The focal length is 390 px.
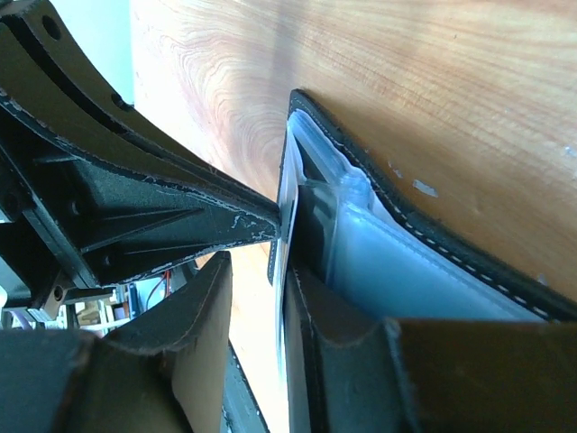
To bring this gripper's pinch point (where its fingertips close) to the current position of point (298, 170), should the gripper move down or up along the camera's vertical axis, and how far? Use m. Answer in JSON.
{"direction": "up", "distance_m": 0.035}

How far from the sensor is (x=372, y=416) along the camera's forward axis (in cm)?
4.0

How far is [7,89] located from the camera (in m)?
0.10

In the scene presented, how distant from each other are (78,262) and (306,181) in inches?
3.64

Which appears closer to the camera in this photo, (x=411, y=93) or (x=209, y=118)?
(x=411, y=93)

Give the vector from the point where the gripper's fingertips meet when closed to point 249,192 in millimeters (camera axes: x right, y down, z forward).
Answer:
(3, -27, 11)

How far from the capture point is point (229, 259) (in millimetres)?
135

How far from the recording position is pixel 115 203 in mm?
142

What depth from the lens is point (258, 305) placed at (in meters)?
0.24

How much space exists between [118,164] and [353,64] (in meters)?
0.09

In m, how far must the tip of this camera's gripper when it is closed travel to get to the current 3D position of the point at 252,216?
0.02

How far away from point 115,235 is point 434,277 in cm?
11.1

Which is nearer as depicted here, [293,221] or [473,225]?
[473,225]

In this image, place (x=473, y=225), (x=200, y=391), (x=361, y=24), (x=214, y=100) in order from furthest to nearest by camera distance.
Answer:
(x=214, y=100) → (x=361, y=24) → (x=473, y=225) → (x=200, y=391)

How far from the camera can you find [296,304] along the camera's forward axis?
95 mm

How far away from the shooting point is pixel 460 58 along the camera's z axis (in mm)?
98

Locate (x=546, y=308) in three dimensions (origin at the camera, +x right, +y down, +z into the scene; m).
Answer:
(0.054, 0.020, 0.086)

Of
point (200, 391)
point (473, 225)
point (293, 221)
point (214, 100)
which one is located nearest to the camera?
point (200, 391)

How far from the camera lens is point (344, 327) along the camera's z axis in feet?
0.25

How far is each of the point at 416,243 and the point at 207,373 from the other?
65mm

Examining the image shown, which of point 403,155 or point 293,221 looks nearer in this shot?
point 403,155

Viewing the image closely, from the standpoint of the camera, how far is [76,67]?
0.413 feet

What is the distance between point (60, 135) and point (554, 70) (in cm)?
12.4

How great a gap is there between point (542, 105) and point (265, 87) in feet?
0.43

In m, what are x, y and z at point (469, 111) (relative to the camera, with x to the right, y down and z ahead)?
(0.044, -0.026, 0.099)

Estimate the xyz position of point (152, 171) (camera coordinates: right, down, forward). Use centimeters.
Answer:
(-4.7, -1.6, 13.1)

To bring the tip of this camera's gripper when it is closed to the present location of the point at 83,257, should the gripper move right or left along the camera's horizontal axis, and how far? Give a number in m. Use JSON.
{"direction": "left", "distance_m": 0.060}
